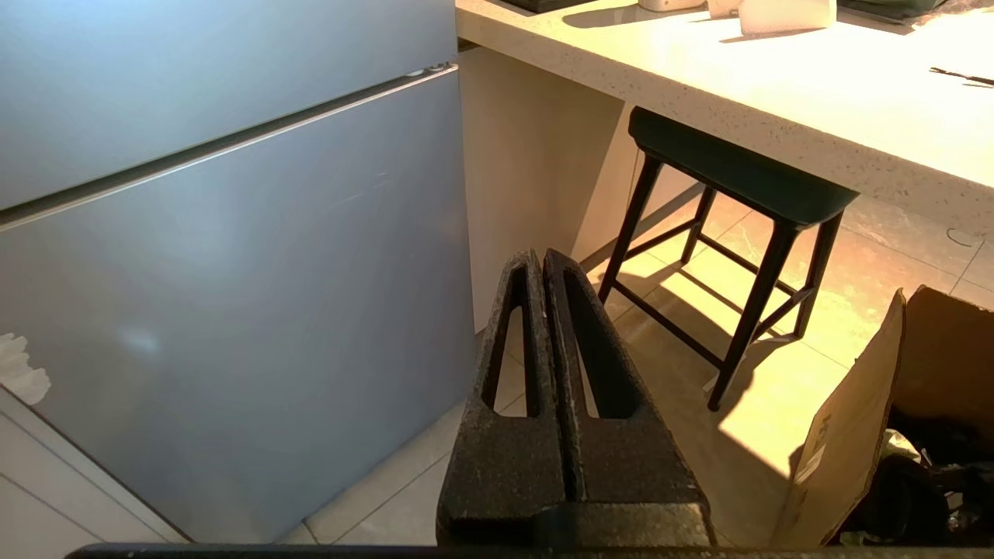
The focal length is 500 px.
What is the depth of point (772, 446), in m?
1.204
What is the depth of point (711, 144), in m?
0.875
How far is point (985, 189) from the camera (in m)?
0.373
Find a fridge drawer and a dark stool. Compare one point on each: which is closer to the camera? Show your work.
Fridge drawer: at (236, 301), depth ≈ 65.1 cm
Dark stool: at (802, 200), depth ≈ 81.2 cm
Comparison: 65.1 < 81.2
Closer: fridge drawer
